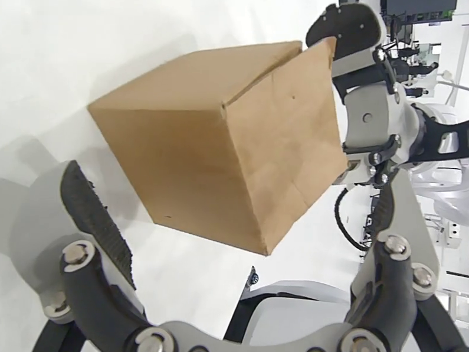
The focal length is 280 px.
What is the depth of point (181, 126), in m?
0.108
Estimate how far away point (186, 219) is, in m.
0.147
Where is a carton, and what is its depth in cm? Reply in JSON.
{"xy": [217, 146], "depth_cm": 10.5}
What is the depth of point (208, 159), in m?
0.111
